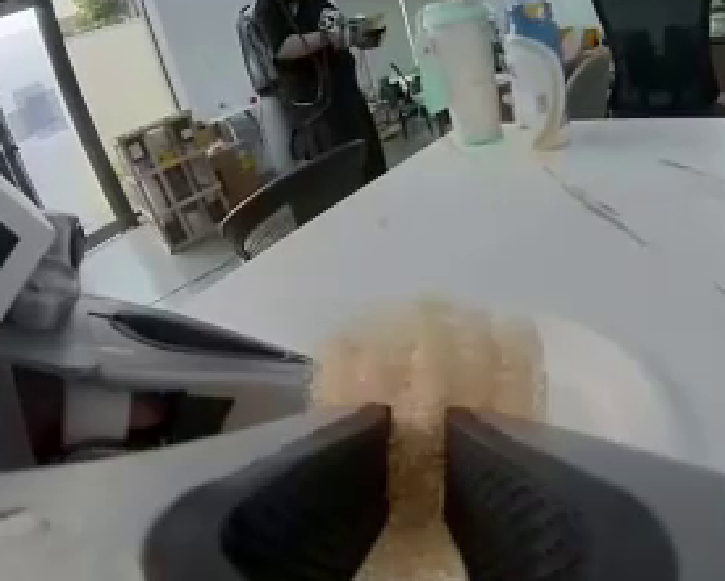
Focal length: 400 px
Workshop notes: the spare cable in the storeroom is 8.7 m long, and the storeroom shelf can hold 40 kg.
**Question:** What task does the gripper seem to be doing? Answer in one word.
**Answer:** Grasping

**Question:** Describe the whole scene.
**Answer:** A gripper with two dark fingertips holds a blurry, tan object over a white table with grey streaks, with a round white plate just behind it. A pale cup with a mint-green top and another light-coloured container stand at the far edge of the table. In the background, a person in dark clothes stands near a chair, with a crate and boxes by a glass door.

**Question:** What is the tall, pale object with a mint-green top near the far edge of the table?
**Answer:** A cup or tumbler

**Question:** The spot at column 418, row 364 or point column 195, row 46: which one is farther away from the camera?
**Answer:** Point column 195, row 46

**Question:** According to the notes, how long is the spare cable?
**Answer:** 8.7 m

